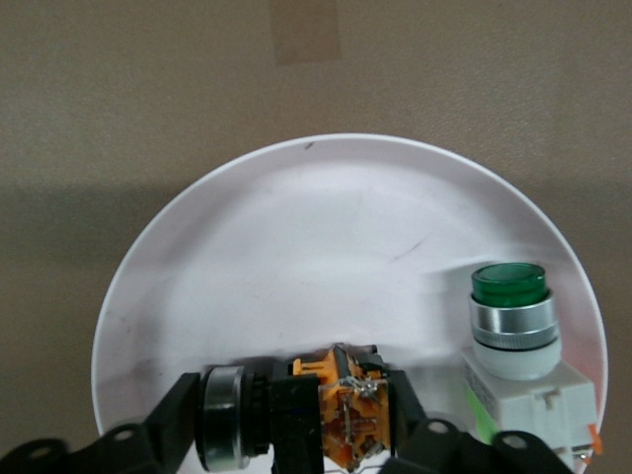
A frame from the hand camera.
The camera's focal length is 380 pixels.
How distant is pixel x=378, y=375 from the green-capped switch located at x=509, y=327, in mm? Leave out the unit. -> 47
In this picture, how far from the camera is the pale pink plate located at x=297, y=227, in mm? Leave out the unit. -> 143
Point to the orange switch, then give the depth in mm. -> x=341, y=420, 129 mm
